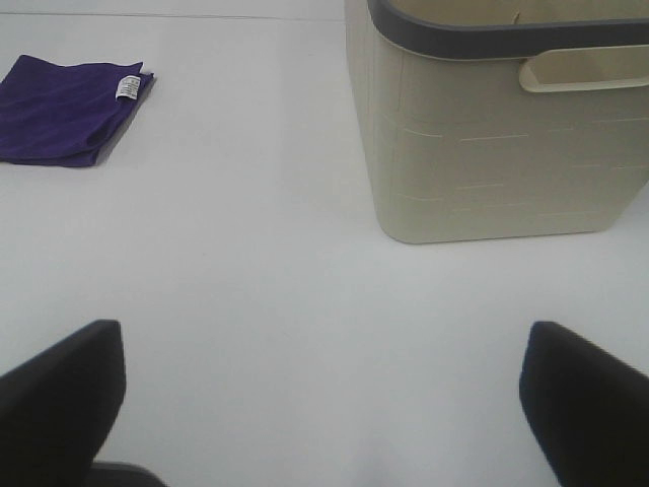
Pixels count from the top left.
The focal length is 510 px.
1. Need the farther of the surface at column 607, row 314 and the surface at column 200, row 419 from the camera.
surface at column 607, row 314
2. How far from the camera would you say the surface at column 233, row 422 is in cm? No need to be exact. Just the number.
35
3. Estimate the distance from the camera to the surface at column 291, row 334. (in cm) No need to be exact. Just the number.
39
